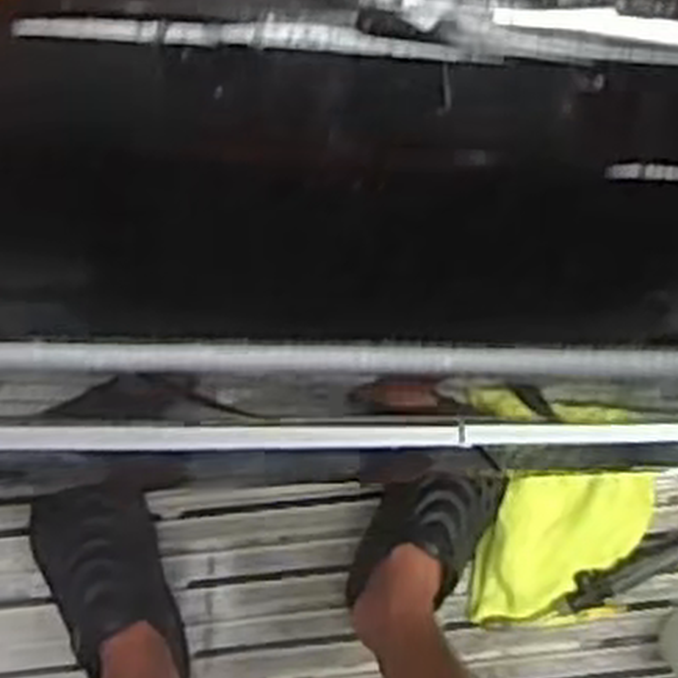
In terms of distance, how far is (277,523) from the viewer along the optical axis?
4.649 ft

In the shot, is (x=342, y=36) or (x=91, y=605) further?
(x=91, y=605)

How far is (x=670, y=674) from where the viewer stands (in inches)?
54.90

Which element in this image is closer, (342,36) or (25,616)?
(342,36)

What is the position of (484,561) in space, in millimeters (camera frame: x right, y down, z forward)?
(163, 246, 1365)

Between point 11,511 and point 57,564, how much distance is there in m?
0.085

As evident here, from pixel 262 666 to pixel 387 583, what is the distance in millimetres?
234

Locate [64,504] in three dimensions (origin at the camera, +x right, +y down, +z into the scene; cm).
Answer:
(-29.0, 17.5, 133.9)

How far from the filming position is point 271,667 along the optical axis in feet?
4.703

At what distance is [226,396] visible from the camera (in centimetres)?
140.2

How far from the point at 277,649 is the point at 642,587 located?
42.2cm

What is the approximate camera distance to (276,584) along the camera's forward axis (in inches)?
56.02

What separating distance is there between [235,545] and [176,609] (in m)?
0.095

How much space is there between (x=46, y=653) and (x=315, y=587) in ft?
0.997

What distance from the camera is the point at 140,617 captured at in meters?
1.285

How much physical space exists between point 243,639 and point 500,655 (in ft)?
0.971

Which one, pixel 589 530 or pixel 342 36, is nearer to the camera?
pixel 342 36

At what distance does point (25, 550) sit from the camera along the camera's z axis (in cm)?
138.4

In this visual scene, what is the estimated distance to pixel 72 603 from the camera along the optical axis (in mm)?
1332

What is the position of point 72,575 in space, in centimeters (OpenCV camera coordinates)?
(-28.0, 24.8, 133.5)

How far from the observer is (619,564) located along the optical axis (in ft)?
4.496
